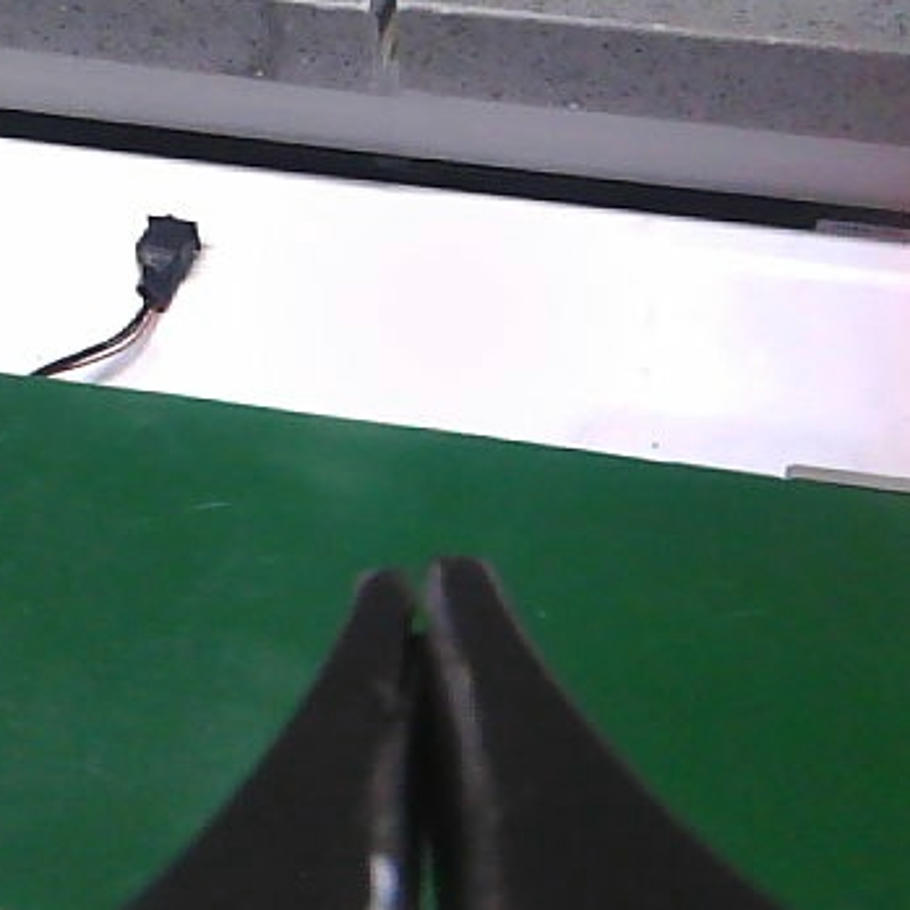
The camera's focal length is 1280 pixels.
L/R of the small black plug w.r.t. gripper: left
